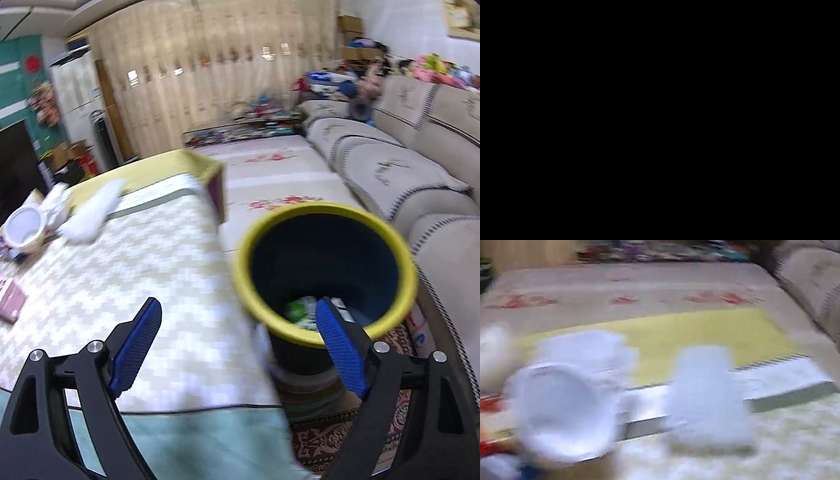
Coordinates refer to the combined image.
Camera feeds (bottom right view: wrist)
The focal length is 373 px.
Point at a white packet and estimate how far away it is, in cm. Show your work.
Position in the image: (707, 404)
Endpoints: (665, 399), (744, 399)
Span in pixels = 744 − 665 = 79 px
Actual span ≈ 7.8 cm
Depth = focal length × actual span ÷ span in pixels = 373 × 7.8 ÷ 79 = 36.8 cm
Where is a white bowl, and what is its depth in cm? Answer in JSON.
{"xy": [565, 419], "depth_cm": 29.4}
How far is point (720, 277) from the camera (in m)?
2.180
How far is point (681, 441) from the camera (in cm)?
33.9
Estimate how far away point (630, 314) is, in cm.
169.6
